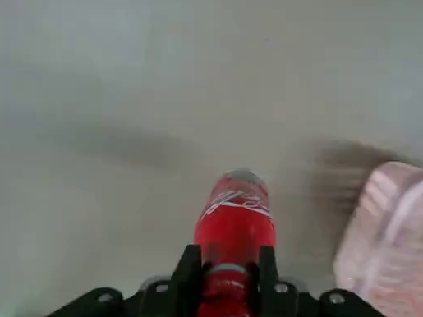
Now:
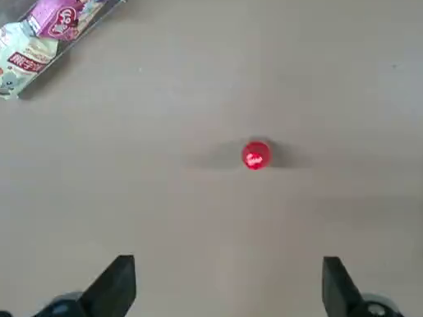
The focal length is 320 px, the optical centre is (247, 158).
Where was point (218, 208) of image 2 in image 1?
[37, 164]
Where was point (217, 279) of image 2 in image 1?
[29, 245]
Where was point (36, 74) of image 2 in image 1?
out of view
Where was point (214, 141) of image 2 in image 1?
[41, 82]
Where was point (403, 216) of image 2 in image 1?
hidden
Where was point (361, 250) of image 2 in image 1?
hidden
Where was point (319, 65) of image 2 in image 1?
[182, 15]
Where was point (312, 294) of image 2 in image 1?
[134, 284]
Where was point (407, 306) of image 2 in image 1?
out of view
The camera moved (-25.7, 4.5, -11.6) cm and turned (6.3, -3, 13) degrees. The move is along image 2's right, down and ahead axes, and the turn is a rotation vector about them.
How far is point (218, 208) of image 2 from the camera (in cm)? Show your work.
Same point in image 1: (37, 164)
Lens distortion: small
Without the rotation = (37, 164) rotated by (-6.3, 3, -13) degrees = (67, 243)
Shift in x = 67 − 218 = -151 px
Pixels from centre = 67 − 247 = -180 px
Depth = (focal length × move right − pixels from centre × move ahead) ÷ shift = (320 × (-25.7) − (-180) × (-11.6)) ÷ (-151) = (-8224 − 2088) ÷ (-151) = -10312 ÷ (-151) = 68.3 cm
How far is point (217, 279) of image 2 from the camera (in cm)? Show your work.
Same point in image 1: (29, 245)
Lens distortion: small
Without the rotation = (29, 245) rotated by (-6.3, 3, -13) degrees = (73, 327)
Shift in x = 73 − 217 = -144 px
Pixels from centre = 73 − 247 = -174 px
Depth = (focal length × move right − pixels from centre × move ahead) ÷ shift = (320 × (-25.7) − (-174) × (-11.6)) ÷ (-144) = (-8224 − 2018.4) ÷ (-144) = -10242.4 ÷ (-144) = 71.1 cm
